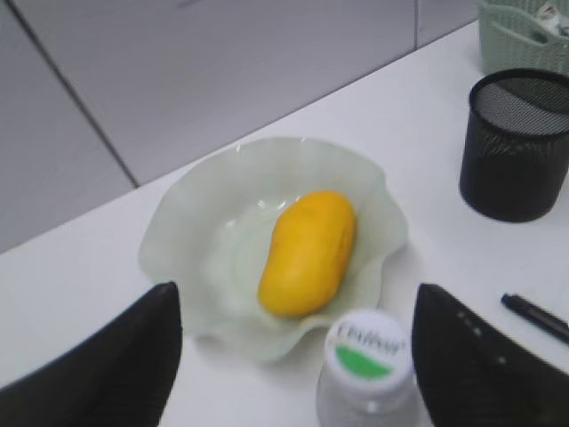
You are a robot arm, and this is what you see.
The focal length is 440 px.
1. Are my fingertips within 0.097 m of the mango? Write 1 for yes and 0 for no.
0
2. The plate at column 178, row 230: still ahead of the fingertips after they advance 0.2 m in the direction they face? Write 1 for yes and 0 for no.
1
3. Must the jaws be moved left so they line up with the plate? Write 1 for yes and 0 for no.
1
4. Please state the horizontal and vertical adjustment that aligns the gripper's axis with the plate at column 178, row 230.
0.096 m to the left / 0.087 m down
